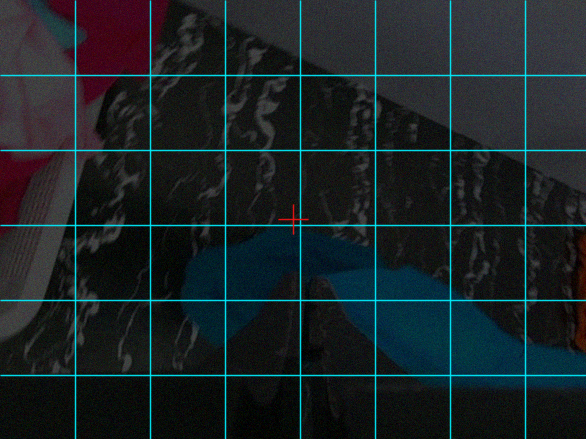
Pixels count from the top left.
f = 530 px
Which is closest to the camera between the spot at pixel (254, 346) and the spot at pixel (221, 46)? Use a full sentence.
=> In this photo, of the spot at pixel (254, 346) and the spot at pixel (221, 46), the one closer to the camera is the spot at pixel (254, 346).
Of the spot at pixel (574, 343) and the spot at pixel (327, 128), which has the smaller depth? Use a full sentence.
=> Weighing the spot at pixel (574, 343) against the spot at pixel (327, 128) for camera distance, the nearer is the spot at pixel (327, 128).
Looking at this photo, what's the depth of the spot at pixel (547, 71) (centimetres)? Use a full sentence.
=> The scene depth at the spot at pixel (547, 71) is 58.1 centimetres.
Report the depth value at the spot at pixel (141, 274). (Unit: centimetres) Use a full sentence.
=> In this image, the depth of the spot at pixel (141, 274) is roughly 51.3 centimetres.
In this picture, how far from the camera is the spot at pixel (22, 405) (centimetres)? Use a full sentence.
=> The image puts the spot at pixel (22, 405) at a depth of 3.2 centimetres.
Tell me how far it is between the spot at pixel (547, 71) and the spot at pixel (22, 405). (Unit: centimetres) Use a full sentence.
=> Measured in 3D, the distance from the spot at pixel (547, 71) to the spot at pixel (22, 405) is 65.2 centimetres.
